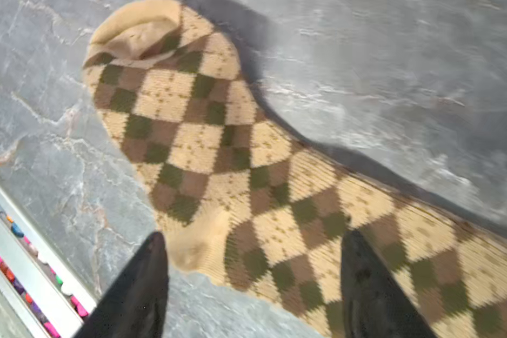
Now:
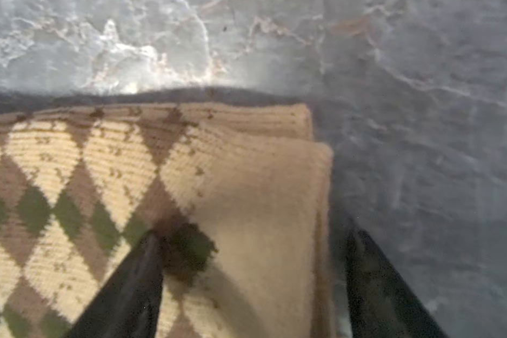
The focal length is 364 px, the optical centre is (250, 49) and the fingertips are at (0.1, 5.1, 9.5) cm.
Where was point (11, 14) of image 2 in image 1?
[371, 123]
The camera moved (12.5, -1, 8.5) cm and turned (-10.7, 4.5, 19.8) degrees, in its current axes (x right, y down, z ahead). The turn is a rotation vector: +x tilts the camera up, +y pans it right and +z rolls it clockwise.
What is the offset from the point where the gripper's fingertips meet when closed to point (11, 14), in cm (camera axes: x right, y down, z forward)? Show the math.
In image 1: (371, 123)
Lens distortion: small
Corrected for the turn = (371, 123) rotated by (10.7, -4.5, -19.8) degrees = (345, 16)
Shift in x = 345 − 11 = 334 px
Pixels from centre = 345 − 250 = 95 px
Depth = (focal length × move right − pixels from centre × move ahead) ÷ shift = (364 × 12.5 − 95 × 8.5) ÷ 334 = (4550 − 807.5) ÷ 334 = 3742.5 ÷ 334 = 11.2 cm
Right of the camera = (x − centre x) × depth ÷ focal length = (11 − 250) × 11.2 ÷ 364 = -7.4 cm
Down from the camera = (y − centre y) × depth ÷ focal length = (14 − 49) × 11.2 ÷ 364 = -1.1 cm
From the fingertips = (right, down, depth) − fingertips = (-7.4, -1.1, 11.2) − (0.1, 5.1, 9.5) = (-7.5, -6.2, 1.7) cm
If I closed now, would that point be between the fingertips? no
